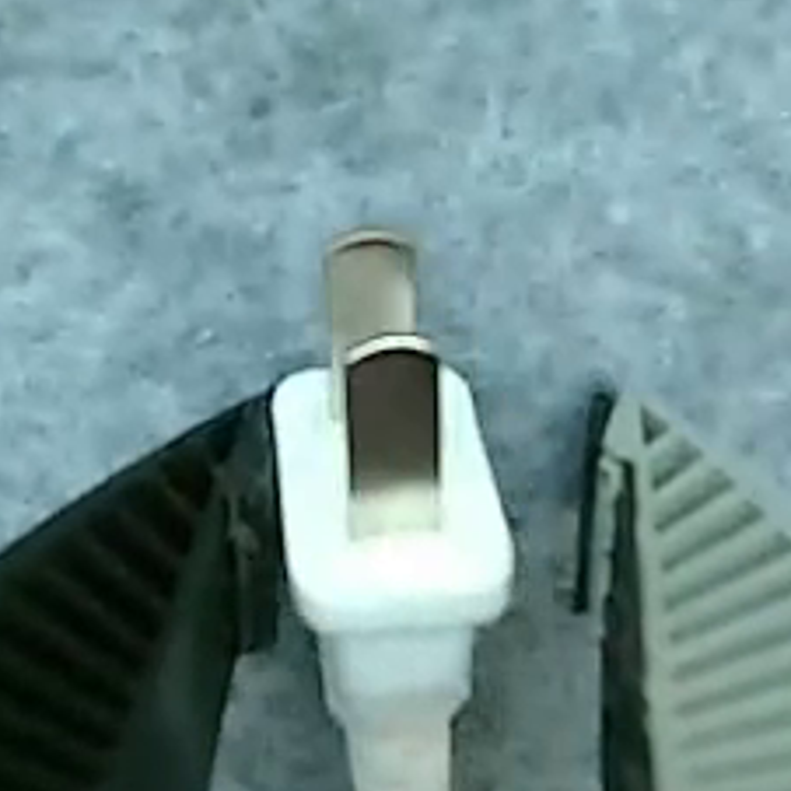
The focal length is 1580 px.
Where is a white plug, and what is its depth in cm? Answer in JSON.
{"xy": [397, 523], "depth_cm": 10.7}
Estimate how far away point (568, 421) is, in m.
0.120
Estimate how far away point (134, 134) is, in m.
0.107
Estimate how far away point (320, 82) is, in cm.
10.6
